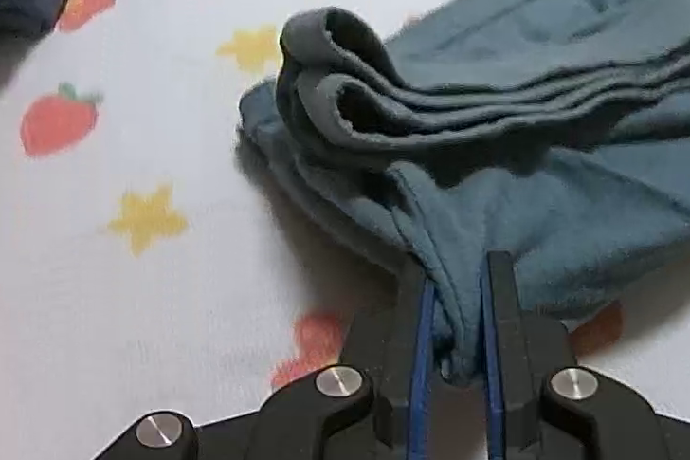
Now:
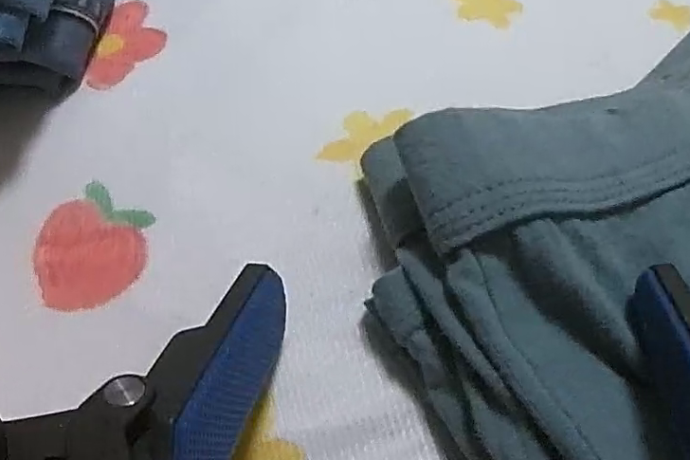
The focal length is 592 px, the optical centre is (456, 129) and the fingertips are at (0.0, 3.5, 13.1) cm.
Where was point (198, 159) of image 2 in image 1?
[136, 64]
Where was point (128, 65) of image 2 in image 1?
[88, 16]
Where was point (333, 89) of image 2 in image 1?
[228, 19]
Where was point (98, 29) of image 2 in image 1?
out of view
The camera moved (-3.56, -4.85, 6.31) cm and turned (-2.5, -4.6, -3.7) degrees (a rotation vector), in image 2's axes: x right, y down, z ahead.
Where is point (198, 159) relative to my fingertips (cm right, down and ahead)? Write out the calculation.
Same point in image 1: (136, 64)
Lens distortion: too large to triangulate
Estimated depth ≈ 14.2 cm
Right of the camera ≈ -6.7 cm
Down from the camera ≈ 0.8 cm
Offset = (right, down, depth) - fingertips = (-6.7, 0.8, 14.2) - (0.0, 3.5, 13.1) = (-6.7, -2.7, 1.1) cm
Between the fingers? no
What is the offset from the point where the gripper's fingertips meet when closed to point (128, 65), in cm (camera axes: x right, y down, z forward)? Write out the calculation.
Same point in image 1: (88, 16)
Lens distortion: too large to triangulate
Estimated depth ≈ 16.0 cm
Right of the camera ≈ -10.0 cm
Down from the camera ≈ -2.0 cm
Offset = (right, down, depth) - fingertips = (-10.0, -2.0, 16.0) - (0.0, 3.5, 13.1) = (-10.0, -5.5, 2.9) cm
Between the fingers? no
